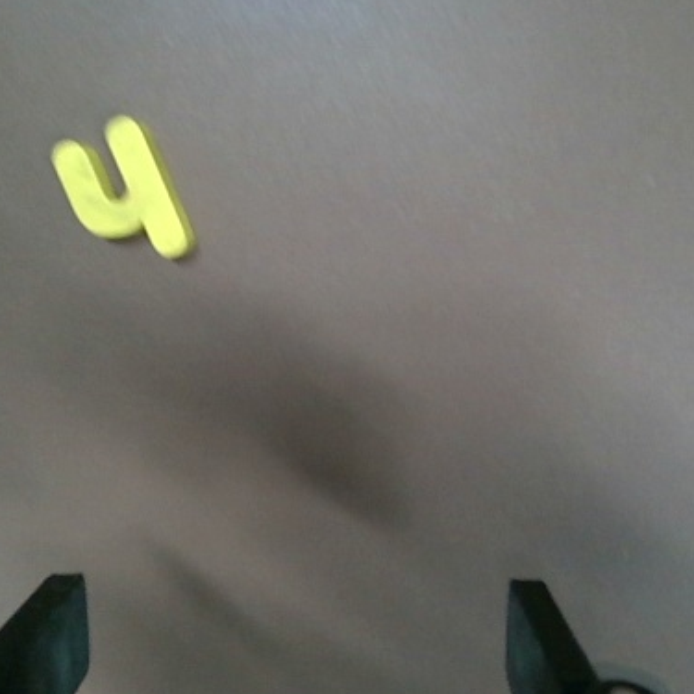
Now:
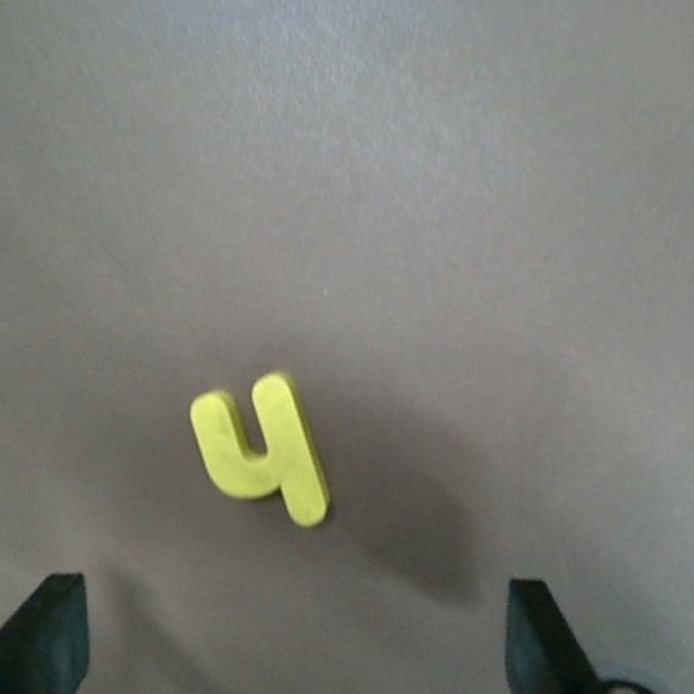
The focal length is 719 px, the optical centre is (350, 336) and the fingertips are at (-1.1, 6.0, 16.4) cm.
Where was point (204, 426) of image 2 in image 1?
[67, 171]
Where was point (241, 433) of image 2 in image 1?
[102, 177]
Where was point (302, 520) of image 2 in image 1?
[166, 250]
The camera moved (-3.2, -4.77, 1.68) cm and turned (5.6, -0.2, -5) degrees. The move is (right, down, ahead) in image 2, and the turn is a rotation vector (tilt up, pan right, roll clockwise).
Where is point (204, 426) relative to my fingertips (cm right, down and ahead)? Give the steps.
Same point in image 1: (67, 171)
Lens distortion: small
With the camera's turn undone = (67, 171) rotated by (-5.6, 0.2, 5) degrees = (87, 220)
Shift in y = 220 - 426 = -206 px
Pixels from centre = 220 - 336 = -116 px
Depth = (focal length · move down - pixels from centre · move ahead) / shift = (719 · (-4.77) - (-116) · 1.68) / (-206) = (-3429.63 - (-194.88)) / (-206) = -3234.75 / (-206) = 15.7 cm
Right of the camera = (x - centre x) · depth / focal length = (204 - 350) · 15.7 / 719 = -3.2 cm
Down from the camera = (y - centre y) · depth / focal length = (426 - 336) · 15.7 / 719 = 2.0 cm
Offset = (right, down, depth) - fingertips = (-3.2, 2.0, 15.7) - (-1.1, 6.0, 16.4) = (-2.1, -4.0, -0.7) cm
Is that point where the fingertips would close? no
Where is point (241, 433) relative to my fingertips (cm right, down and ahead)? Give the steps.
Same point in image 1: (102, 177)
Lens distortion: small
With the camera's turn undone = (102, 177) rotated by (-5.6, 0.2, 5) degrees = (121, 229)
Shift in y = 229 - 433 = -204 px
Pixels from centre = 229 - 336 = -107 px
Depth = (focal length · move down - pixels from centre · move ahead) / shift = (719 · (-4.77) - (-107) · 1.68) / (-204) = (-3429.63 - (-179.76)) / (-204) = -3249.87 / (-204) = 15.9 cm
Right of the camera = (x - centre x) · depth / focal length = (241 - 350) · 15.9 / 719 = -2.4 cm
Down from the camera = (y - centre y) · depth / focal length = (433 - 336) · 15.9 / 719 = 2.1 cm
Offset = (right, down, depth) - fingertips = (-2.4, 2.1, 15.9) - (-1.1, 6.0, 16.4) = (-1.3, -3.9, -0.5) cm
Is that point where the fingertips would close? no
